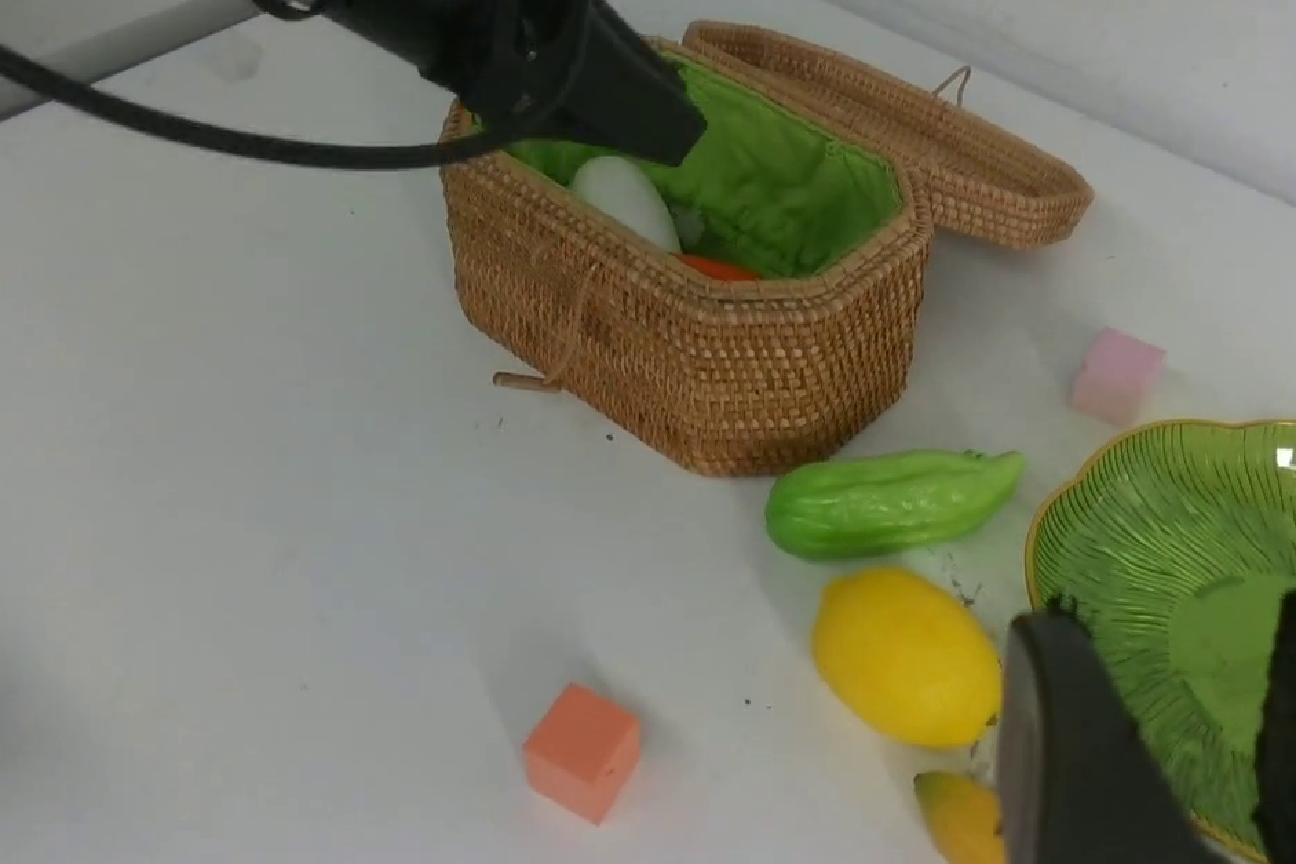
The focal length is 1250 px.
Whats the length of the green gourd 123 millimetres
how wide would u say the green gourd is 47 millimetres
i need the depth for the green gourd 599 millimetres
